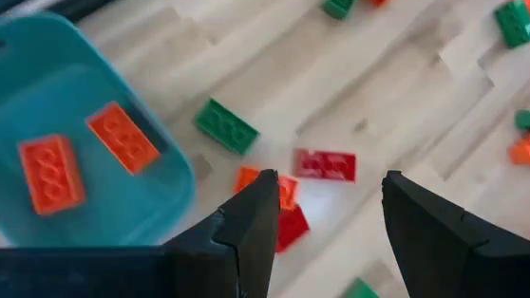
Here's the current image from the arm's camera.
Counting only the direction the gripper points, the teal bin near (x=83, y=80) is ahead of the jaw tips by 8.2 inches.
The lateral move that lines the hand up with the teal bin is 9.2 inches left.
The forward offset of the red block from the gripper's fingertips along the gripper's pointing direction is 8.2 inches.
